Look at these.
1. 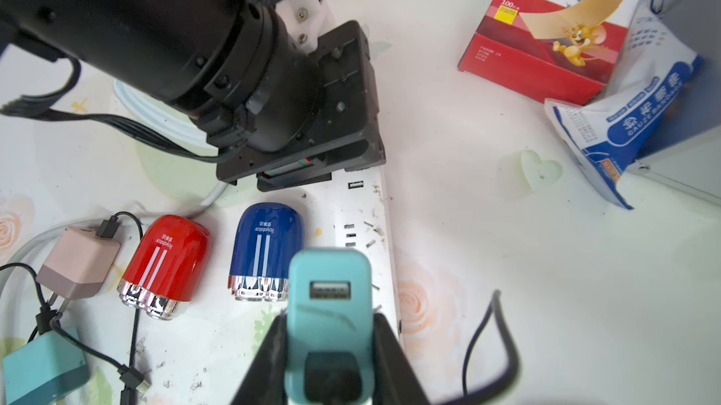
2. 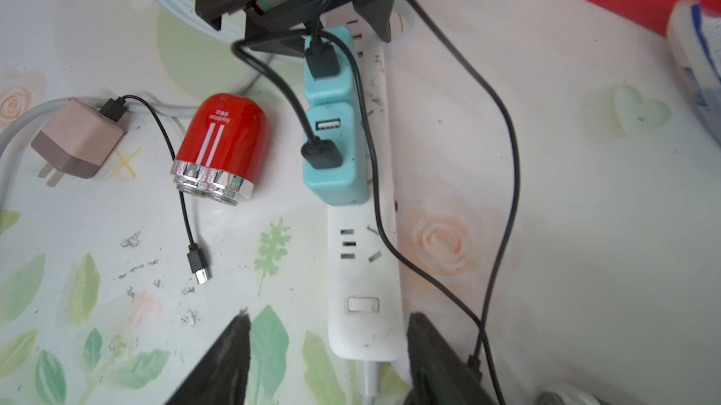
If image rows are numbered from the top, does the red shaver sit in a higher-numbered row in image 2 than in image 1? no
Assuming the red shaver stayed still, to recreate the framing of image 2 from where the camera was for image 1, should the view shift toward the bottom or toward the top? toward the bottom
